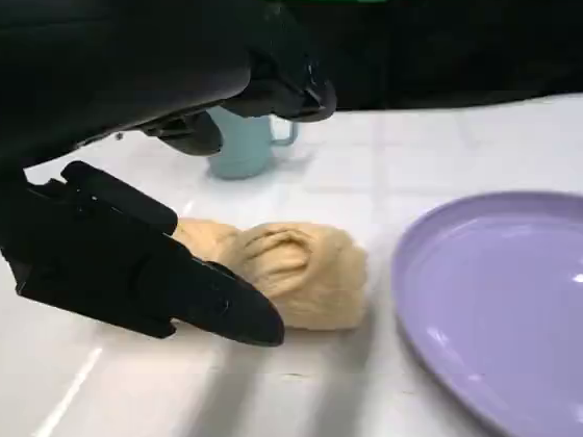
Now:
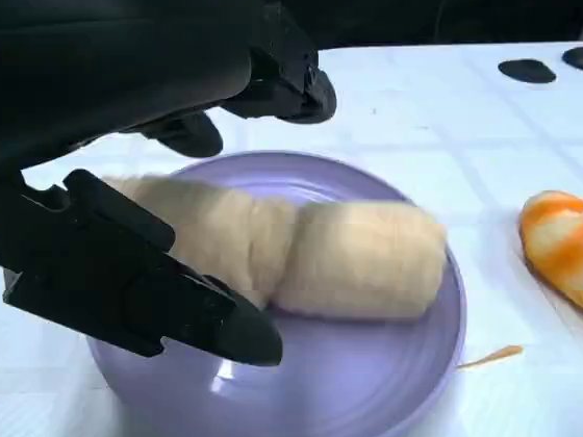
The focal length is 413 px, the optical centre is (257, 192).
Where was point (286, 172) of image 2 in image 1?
[564, 212]
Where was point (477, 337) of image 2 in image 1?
out of view
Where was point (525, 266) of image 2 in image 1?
out of view
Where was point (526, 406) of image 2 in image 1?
out of view
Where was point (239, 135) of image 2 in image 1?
[488, 175]
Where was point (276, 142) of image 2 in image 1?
[531, 183]
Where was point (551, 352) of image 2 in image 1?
out of view
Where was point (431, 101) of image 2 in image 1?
out of view
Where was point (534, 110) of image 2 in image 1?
out of view
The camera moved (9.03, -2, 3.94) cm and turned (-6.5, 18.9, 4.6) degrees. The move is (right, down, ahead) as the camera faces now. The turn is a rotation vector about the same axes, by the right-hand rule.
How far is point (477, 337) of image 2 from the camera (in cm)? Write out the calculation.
In image 1: out of view, so can't triangulate
Depth ≈ 21.9 cm
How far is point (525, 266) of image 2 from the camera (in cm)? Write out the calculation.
In image 1: out of view, so can't triangulate
Depth ≈ 25.3 cm
